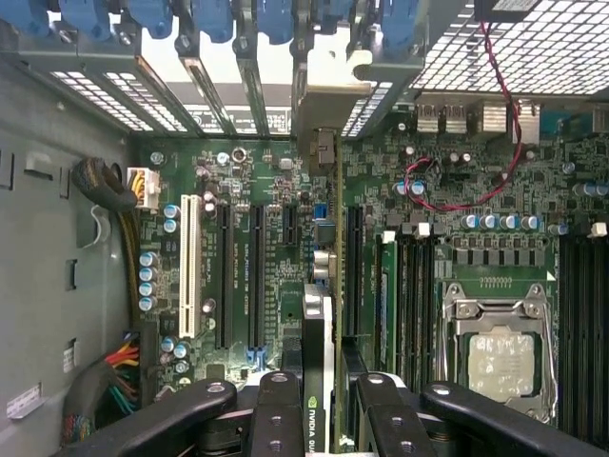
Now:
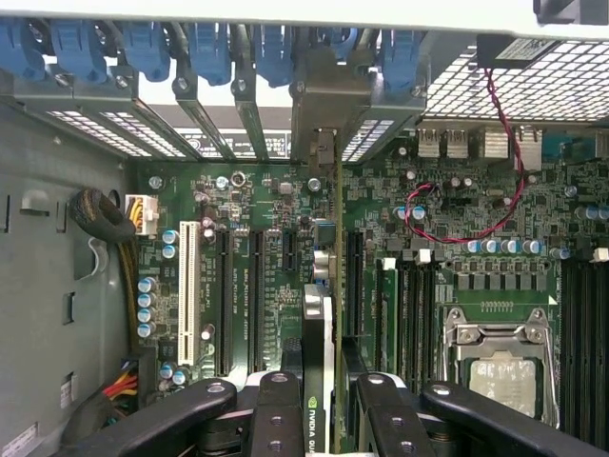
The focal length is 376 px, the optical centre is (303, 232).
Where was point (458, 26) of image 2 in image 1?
out of view
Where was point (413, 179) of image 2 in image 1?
[412, 155]
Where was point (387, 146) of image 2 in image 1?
[387, 118]
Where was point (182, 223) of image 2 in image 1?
[183, 196]
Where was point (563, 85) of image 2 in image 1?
[560, 50]
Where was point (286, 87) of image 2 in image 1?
[287, 45]
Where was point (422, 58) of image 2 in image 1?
[421, 18]
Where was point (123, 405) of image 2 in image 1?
[124, 375]
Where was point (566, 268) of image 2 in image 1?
[564, 244]
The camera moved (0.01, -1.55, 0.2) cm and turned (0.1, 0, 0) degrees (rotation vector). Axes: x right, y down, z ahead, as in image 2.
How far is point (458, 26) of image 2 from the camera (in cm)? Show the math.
Match in image 1: out of view, so can't triangulate
Estimated depth ≈ 9.1 cm
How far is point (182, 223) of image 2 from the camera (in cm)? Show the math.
Match in image 1: (183, 196)
Lens distortion: small
Without the rotation = (183, 196) rotated by (-0.1, 0, 0) degrees = (183, 197)
Parallax in y = 197 - 223 = -26 px
Pixels from centre = 197 - 232 = -35 px
Depth = (focal length · move down - pixels from centre · move ahead) / parallax = (376 · (-1.55) - (-35) · 0.2) / (-26) = (-582.8 - (-7)) / (-26) = -575.8 / (-26) = 22.1 cm
